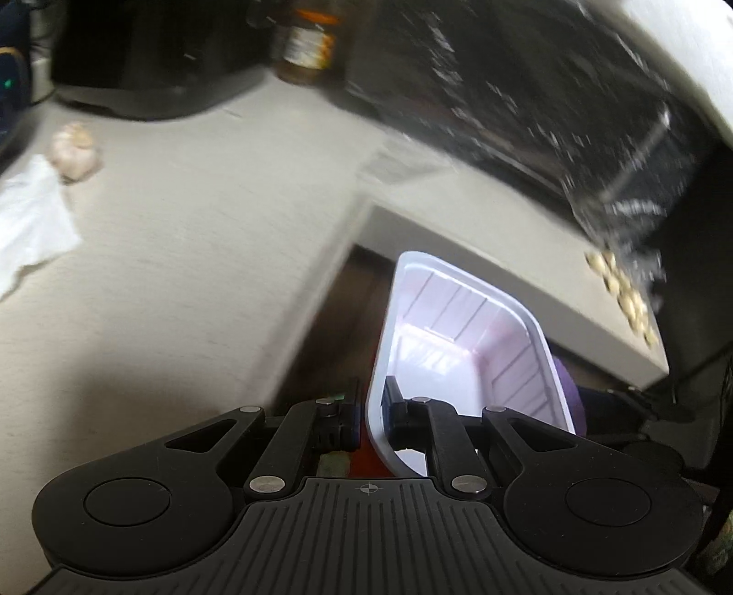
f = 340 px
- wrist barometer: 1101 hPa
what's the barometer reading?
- 1101 hPa
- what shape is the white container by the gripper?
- rectangular with rounded corners
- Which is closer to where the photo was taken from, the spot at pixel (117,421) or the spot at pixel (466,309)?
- The spot at pixel (117,421).
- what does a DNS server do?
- It translates domain names into IP addresses.
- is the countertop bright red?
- no, it's off-white
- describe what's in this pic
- A black gripper is at a white plastic container beside a pale countertop with a garlic bulb, a white tissue or cloth, a jar and some dark plastic wrapping on it.
